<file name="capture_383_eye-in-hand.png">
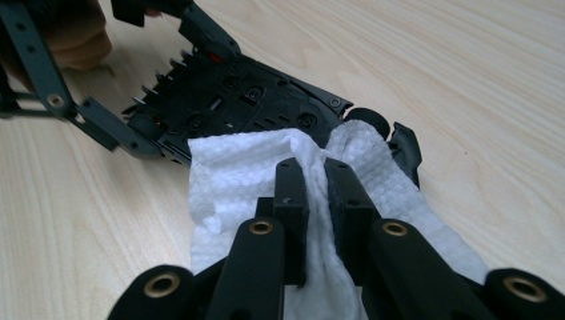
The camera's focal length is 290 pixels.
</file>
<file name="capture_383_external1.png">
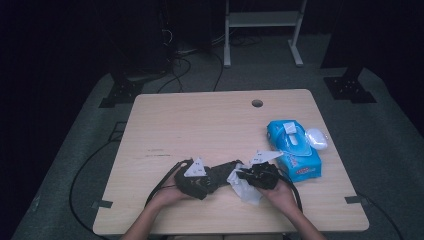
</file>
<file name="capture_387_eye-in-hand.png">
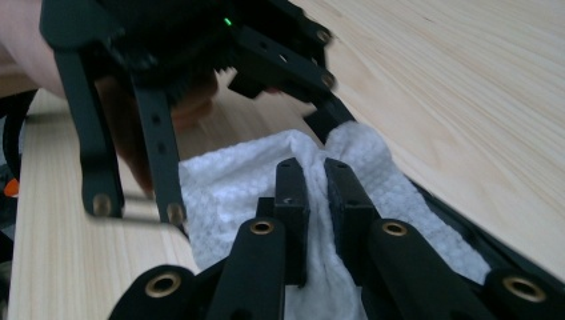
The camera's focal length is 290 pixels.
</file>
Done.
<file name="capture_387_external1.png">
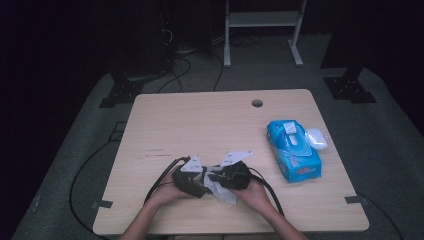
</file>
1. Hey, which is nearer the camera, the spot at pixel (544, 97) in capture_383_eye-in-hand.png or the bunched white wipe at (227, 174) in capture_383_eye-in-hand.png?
the bunched white wipe at (227, 174) in capture_383_eye-in-hand.png
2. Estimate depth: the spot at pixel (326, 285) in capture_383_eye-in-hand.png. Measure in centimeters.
7.6cm
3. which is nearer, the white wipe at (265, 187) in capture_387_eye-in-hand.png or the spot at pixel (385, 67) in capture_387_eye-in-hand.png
the white wipe at (265, 187) in capture_387_eye-in-hand.png
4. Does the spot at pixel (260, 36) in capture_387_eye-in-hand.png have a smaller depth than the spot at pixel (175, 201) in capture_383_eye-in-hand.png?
yes
